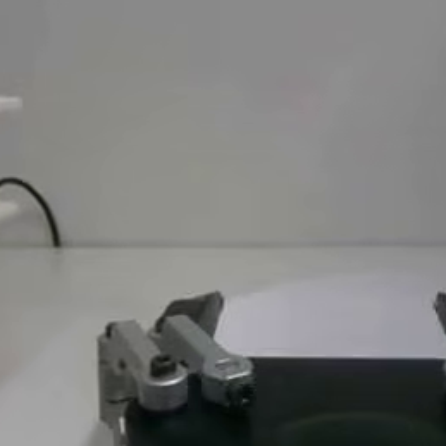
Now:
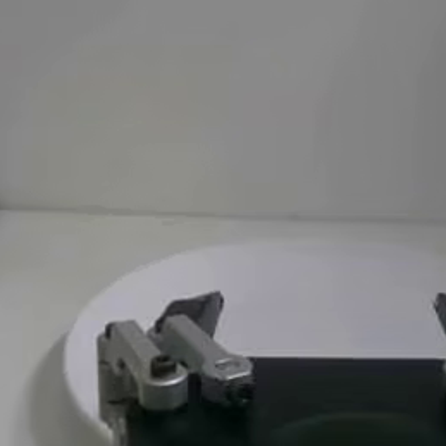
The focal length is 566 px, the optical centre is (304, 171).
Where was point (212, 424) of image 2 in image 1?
on the gripper
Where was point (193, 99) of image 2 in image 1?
[249, 126]
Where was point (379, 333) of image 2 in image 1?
out of view
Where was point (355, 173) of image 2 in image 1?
[423, 194]
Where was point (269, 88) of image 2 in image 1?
[327, 110]
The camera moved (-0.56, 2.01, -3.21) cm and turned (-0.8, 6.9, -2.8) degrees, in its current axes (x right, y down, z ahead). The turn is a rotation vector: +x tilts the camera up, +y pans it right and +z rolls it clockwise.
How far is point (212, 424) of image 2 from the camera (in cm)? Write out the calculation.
In image 1: it moves with the camera, so can't triangulate
Estimated depth: about 13.3 cm
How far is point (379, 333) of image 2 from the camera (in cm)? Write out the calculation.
In image 1: out of view, so can't triangulate
Estimated depth: about 41.1 cm
